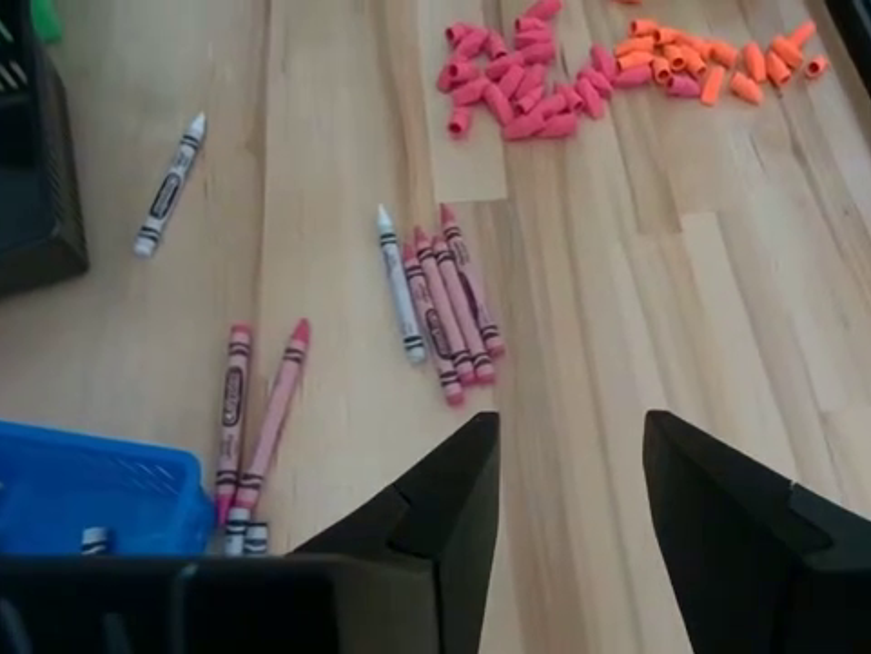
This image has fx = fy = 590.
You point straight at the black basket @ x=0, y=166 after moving 291 millimeters to the left and 29 millimeters up.
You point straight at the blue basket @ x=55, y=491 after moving 213 millimeters to the left and 98 millimeters down.
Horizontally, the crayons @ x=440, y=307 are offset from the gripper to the left.
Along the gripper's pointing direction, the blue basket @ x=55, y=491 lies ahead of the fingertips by 117 millimeters.
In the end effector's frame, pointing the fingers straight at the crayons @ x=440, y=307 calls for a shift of 52 millimeters to the left and 38 millimeters down.
